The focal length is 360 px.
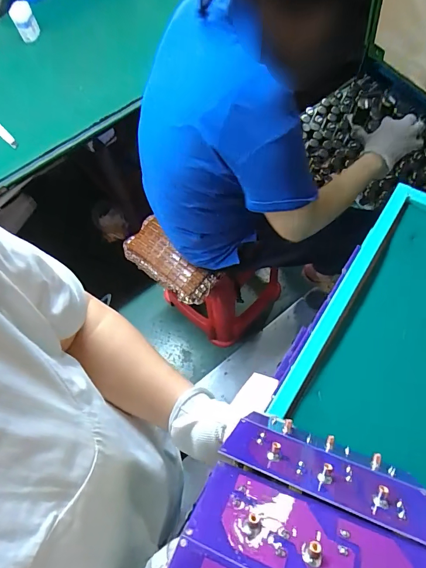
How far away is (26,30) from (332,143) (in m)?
1.057

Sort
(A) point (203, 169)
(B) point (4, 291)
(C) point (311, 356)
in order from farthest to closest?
1. (A) point (203, 169)
2. (C) point (311, 356)
3. (B) point (4, 291)

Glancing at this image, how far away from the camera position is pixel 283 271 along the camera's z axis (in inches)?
57.87

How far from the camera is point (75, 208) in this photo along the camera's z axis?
1557 millimetres

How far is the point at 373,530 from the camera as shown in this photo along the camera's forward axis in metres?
0.209

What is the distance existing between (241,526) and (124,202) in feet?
4.488

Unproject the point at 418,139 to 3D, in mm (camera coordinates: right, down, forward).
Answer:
(454, -320, 808)

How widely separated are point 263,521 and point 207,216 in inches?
26.30

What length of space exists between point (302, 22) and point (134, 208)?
88.9cm

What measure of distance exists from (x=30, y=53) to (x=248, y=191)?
1.000 metres

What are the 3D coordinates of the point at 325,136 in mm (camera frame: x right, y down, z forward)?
(415, -544, 1356)

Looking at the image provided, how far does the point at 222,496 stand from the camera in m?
0.222

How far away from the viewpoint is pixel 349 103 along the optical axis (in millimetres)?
1454

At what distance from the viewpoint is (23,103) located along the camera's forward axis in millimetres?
1229

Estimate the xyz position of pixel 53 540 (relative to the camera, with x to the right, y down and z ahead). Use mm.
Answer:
(-85, 136, 189)

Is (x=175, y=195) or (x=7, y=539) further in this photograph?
(x=175, y=195)

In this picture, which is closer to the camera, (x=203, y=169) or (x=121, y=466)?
(x=121, y=466)

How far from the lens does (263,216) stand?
0.773 meters

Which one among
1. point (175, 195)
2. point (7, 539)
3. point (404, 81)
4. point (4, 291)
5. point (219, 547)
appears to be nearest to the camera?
point (7, 539)

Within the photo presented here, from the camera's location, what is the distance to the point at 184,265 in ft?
3.420

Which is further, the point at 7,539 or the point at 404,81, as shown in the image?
the point at 404,81

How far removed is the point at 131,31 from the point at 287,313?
1.166 meters

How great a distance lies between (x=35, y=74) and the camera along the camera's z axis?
3.932 ft
